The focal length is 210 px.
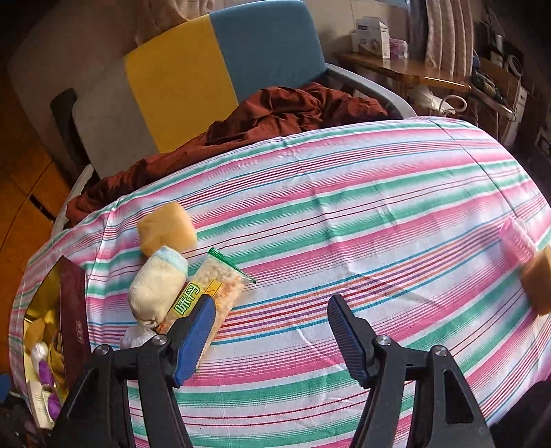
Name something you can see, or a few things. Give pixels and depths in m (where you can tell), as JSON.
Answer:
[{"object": "rolled cream sock", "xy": [155, 285], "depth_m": 0.164}, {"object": "orange block", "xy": [538, 278]}, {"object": "striped tabletop", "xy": [344, 214], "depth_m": 0.223}, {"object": "clear snack bag", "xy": [228, 284]}, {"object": "tan sponge", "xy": [166, 227], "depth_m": 0.216}]

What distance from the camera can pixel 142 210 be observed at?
29.6 centimetres

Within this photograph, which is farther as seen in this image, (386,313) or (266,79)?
(266,79)

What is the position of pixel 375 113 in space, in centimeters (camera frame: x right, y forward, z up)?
(24.9, 39.4, 30.5)

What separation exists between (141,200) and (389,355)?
380 mm

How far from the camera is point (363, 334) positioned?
7.8 cm

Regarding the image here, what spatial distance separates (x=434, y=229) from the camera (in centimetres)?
18.7

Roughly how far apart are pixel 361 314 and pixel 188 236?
19.5 centimetres

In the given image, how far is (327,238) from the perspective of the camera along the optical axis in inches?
8.29

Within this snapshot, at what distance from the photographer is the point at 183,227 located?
0.22 metres

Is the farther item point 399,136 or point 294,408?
point 399,136

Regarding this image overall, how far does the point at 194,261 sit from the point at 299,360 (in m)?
0.15

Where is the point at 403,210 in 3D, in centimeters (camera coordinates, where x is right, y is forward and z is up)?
(15.4, 21.0, 3.6)

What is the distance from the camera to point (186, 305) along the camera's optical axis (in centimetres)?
17.6

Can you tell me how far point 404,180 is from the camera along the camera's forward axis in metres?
0.23

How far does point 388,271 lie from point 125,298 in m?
0.30

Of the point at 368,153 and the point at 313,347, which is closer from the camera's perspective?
the point at 313,347

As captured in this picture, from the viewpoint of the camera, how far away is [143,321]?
0.16 metres
